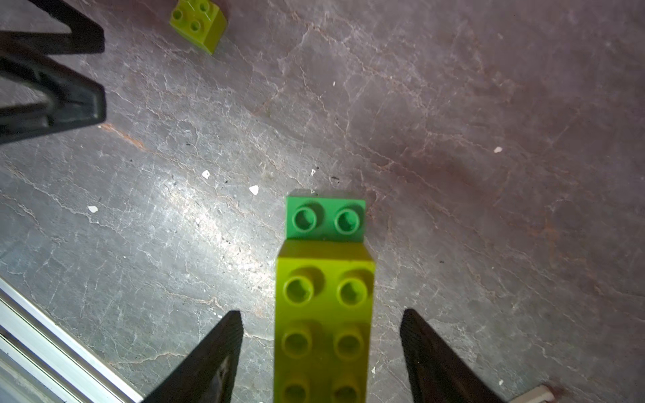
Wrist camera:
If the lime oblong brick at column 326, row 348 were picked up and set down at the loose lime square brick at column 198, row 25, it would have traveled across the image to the left.
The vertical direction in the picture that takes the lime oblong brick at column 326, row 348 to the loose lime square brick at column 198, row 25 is up.
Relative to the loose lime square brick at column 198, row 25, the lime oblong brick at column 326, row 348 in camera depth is closer.
